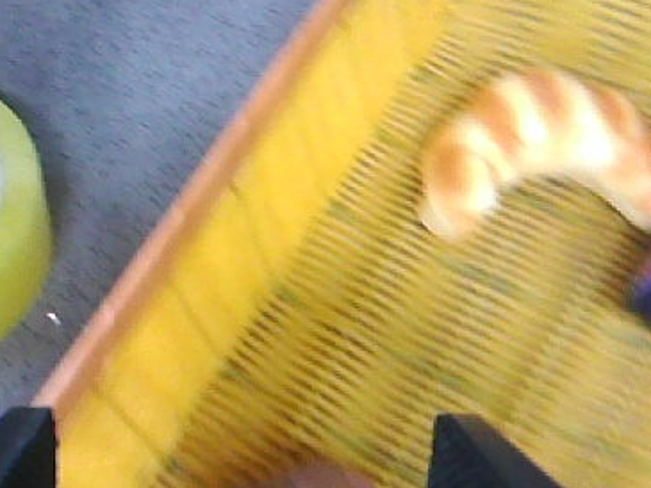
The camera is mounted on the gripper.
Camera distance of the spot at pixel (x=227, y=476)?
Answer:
Roughly 12.4 in.
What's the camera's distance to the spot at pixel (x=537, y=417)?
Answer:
Roughly 13.8 in.
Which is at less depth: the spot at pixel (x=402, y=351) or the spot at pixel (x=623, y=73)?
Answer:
The spot at pixel (x=402, y=351).
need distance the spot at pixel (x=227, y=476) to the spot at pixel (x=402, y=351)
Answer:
Roughly 3.4 in.
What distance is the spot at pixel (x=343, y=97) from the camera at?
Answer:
Roughly 14.5 in.
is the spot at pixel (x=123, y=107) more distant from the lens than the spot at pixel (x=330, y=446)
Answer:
Yes.
